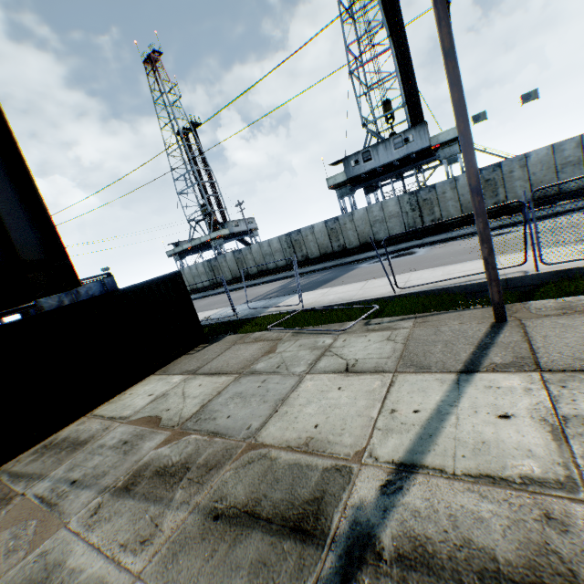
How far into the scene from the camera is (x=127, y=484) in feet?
15.2

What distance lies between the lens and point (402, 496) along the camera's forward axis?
3037mm

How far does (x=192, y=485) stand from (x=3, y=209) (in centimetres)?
400

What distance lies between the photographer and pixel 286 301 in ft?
47.5

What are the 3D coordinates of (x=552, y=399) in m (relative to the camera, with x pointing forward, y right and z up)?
(3.65, 3.26, -1.34)

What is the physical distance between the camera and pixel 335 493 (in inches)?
131

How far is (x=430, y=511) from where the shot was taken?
2.81m

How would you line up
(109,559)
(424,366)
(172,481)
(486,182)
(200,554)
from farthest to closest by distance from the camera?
(486,182)
(424,366)
(172,481)
(109,559)
(200,554)

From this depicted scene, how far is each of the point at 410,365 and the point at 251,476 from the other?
3299 mm

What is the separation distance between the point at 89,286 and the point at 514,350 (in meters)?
46.0

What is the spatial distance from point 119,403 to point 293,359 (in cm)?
510

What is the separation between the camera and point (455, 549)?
96.6 inches

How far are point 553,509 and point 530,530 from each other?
12.0 inches

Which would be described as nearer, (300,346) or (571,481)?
(571,481)

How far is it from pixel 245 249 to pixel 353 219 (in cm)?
1174

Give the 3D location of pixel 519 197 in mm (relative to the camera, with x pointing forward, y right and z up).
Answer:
(17984, 14022, 5817)

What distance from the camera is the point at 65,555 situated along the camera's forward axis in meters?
3.66

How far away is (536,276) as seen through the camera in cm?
788

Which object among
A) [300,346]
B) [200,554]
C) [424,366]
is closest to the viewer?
[200,554]

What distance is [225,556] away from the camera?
301 centimetres

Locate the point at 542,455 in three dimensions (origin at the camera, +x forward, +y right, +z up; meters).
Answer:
(3.00, 2.57, -1.68)

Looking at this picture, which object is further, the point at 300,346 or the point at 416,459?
the point at 300,346

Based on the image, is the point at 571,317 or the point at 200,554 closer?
the point at 200,554
